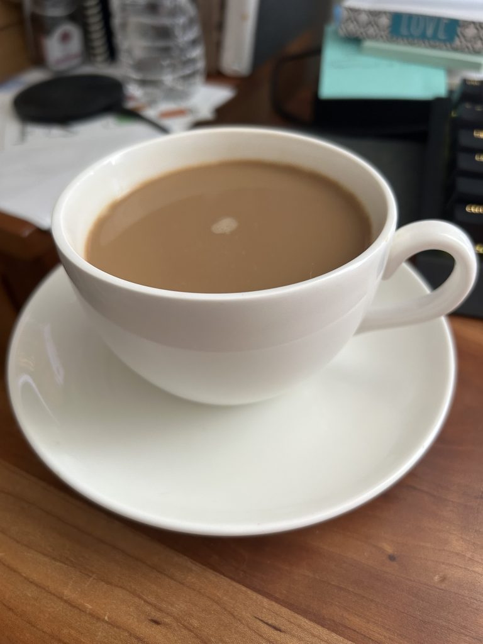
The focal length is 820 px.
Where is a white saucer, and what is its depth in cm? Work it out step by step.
Position in the image: (226, 443)
Edges: (17, 417), (439, 427)
Span in the image = √((439 - 17)² + (427 - 417)²) = 422 px
Physical span ≈ 14.6 cm
Depth = focal length · physical span / span in the image = 820 · 14.6 / 422 = 28.4 cm
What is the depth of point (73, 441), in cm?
27.9
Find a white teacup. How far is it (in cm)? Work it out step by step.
Position in the image: (265, 317)
Edges: (72, 275), (474, 275)
Span in the image = 474 - 72 = 402 px
Physical span ≈ 13.3 cm
Depth = focal length · physical span / span in the image = 820 · 13.3 / 402 = 27.1 cm
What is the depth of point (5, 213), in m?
0.340
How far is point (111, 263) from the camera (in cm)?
28.4
